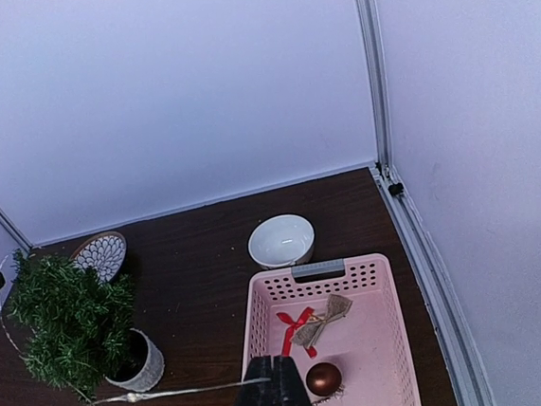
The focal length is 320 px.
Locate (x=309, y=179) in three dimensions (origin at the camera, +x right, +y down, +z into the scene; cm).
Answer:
(9.5, -5.6, 78.0)

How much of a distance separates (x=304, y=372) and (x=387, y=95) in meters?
0.550

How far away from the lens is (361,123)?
2.312 feet

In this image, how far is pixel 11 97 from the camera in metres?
0.594

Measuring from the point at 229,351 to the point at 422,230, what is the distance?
0.424 meters

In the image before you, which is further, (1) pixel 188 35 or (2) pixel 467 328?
(1) pixel 188 35

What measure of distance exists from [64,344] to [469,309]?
1.849ft

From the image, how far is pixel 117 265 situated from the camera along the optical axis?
0.701m

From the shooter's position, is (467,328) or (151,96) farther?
(151,96)

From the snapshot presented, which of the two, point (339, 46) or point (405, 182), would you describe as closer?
point (339, 46)

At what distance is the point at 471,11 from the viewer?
243 mm

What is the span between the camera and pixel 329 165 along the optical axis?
0.776 metres

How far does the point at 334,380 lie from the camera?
0.372 metres

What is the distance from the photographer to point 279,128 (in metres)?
0.708

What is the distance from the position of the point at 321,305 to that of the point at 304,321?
0.038 m

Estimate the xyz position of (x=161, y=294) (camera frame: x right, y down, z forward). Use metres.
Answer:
(-0.221, 0.187, 0.613)

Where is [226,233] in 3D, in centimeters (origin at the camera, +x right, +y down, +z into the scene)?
(-9.5, 6.7, 69.6)

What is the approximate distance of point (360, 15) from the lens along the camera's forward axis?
532 mm

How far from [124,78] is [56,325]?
51.5cm

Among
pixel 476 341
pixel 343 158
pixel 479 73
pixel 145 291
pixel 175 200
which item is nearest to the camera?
pixel 479 73

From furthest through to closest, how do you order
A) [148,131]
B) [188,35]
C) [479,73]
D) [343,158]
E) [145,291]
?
[343,158], [148,131], [145,291], [188,35], [479,73]

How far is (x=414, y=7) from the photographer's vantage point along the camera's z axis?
36.3cm

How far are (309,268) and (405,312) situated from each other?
0.171 meters
